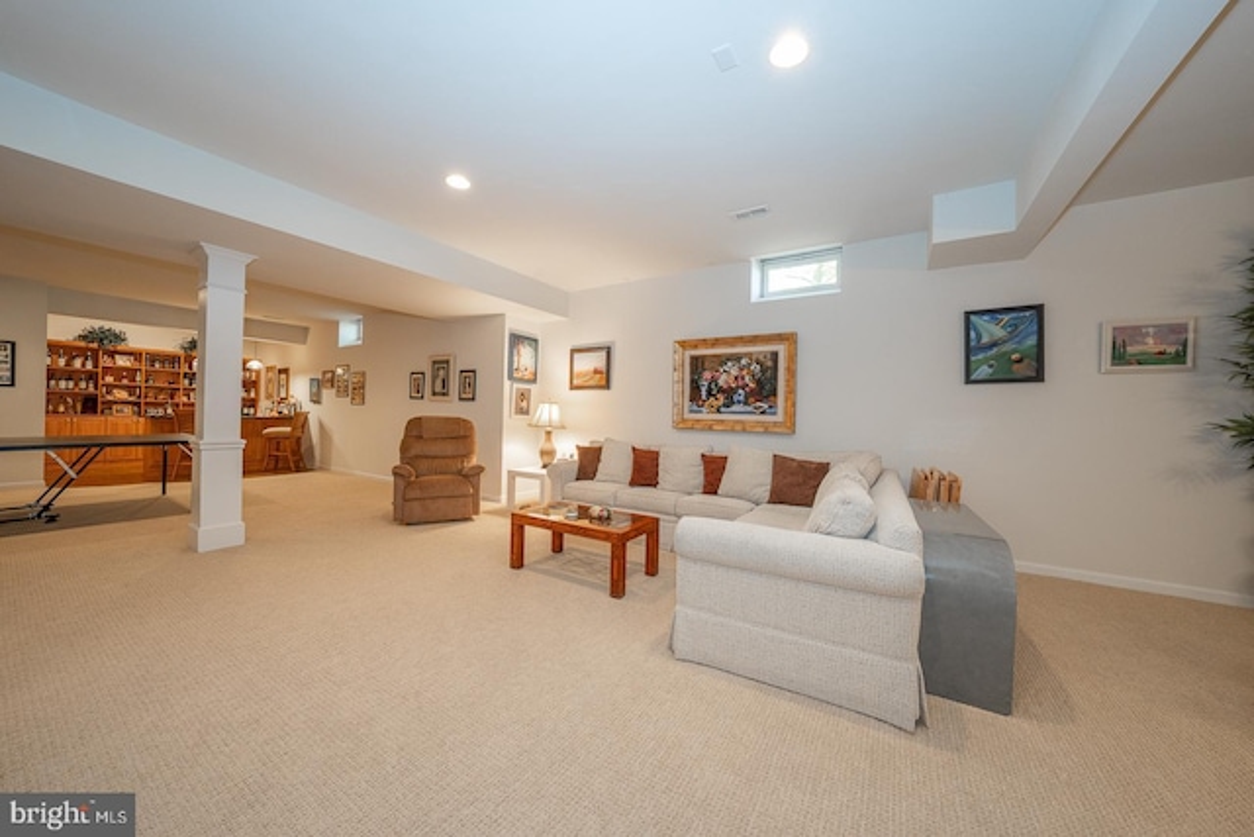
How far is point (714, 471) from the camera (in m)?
4.457
